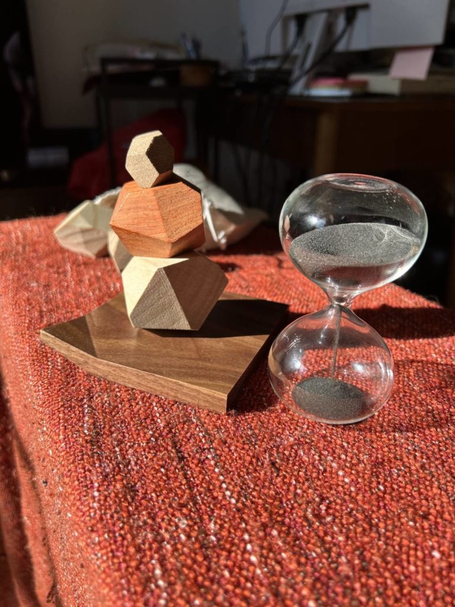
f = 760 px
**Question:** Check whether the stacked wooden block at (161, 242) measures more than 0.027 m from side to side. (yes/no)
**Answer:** Yes

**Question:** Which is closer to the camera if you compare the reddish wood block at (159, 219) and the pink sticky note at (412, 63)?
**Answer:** The reddish wood block

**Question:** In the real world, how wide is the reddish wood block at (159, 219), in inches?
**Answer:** 2.0 in

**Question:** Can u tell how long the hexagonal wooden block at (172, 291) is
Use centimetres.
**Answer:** 7.5 cm

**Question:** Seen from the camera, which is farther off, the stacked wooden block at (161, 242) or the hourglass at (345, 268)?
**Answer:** The stacked wooden block

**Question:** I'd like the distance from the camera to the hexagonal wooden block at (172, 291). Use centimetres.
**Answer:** 54.8 cm

